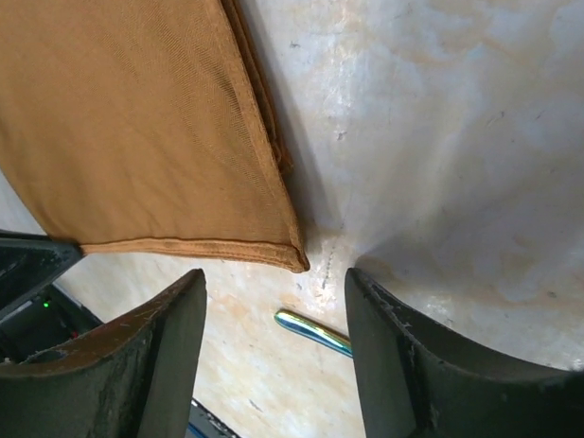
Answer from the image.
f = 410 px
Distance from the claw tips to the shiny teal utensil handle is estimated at 2 inches.
